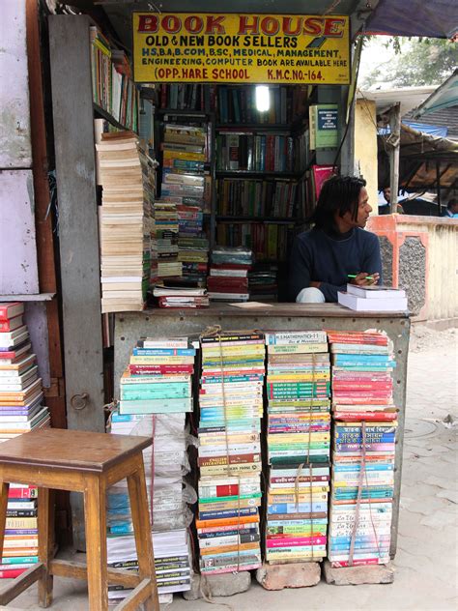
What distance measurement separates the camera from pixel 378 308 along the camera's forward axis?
2342 mm

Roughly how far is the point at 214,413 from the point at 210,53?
180 centimetres

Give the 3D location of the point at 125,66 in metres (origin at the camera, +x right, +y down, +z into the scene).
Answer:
(-0.55, -1.26, 2.88)

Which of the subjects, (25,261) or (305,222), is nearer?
(25,261)

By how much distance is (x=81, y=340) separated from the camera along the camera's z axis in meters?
2.40

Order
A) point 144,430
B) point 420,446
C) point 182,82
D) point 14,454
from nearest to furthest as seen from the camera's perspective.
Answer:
point 14,454
point 144,430
point 182,82
point 420,446

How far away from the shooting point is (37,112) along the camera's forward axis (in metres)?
2.36

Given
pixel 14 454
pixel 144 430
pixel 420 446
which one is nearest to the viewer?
pixel 14 454

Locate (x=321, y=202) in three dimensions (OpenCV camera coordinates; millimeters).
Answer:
(565, -630, 3338)

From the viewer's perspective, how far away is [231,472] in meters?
2.22

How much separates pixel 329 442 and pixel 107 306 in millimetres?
1080

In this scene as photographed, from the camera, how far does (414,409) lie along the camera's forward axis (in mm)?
4852

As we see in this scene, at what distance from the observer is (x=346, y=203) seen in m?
3.19

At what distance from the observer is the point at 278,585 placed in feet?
7.29

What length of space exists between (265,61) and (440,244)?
6216 millimetres

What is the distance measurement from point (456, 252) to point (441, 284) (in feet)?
2.41

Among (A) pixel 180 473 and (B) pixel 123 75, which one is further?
(B) pixel 123 75

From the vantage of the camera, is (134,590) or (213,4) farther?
(213,4)

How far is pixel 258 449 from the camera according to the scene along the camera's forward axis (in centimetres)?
225

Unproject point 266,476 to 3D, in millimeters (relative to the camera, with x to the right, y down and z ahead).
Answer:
(157, 722, 2309)

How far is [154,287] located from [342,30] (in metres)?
1.67

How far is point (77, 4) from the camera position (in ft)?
8.23

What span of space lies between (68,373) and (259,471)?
0.94 m
